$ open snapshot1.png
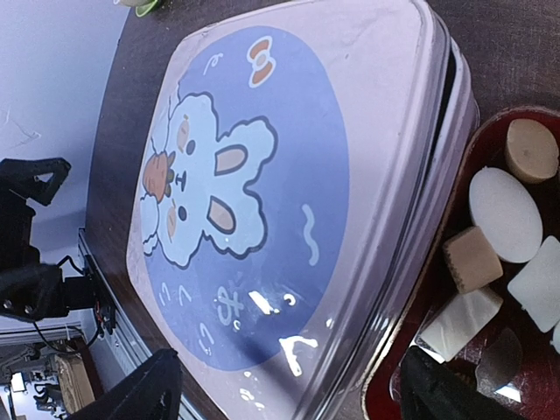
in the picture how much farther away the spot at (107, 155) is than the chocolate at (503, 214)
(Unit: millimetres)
360
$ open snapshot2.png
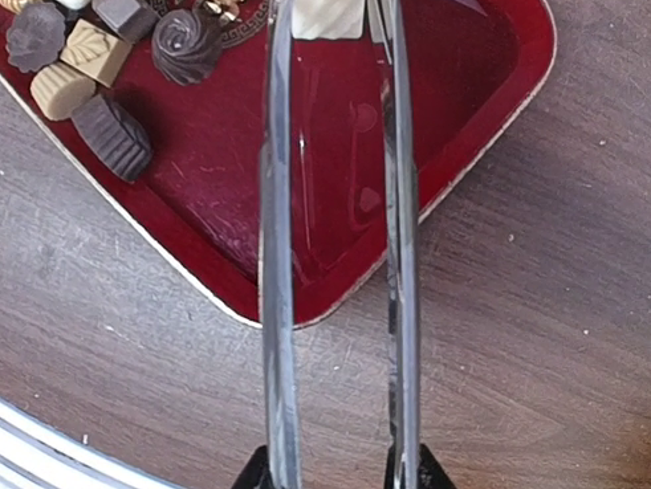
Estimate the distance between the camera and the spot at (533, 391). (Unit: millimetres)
186
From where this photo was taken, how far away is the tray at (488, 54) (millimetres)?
160
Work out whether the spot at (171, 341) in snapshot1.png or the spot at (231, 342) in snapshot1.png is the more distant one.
spot at (171, 341) in snapshot1.png
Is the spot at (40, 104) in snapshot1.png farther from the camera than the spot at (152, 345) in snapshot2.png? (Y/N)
Y
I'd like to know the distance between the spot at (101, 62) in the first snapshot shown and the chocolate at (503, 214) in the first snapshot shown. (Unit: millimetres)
717
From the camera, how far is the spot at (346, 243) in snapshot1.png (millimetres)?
77
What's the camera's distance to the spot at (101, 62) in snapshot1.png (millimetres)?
512
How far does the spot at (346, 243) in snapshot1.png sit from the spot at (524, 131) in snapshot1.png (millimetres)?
85
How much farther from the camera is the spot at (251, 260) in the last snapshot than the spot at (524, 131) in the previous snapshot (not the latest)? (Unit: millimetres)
90
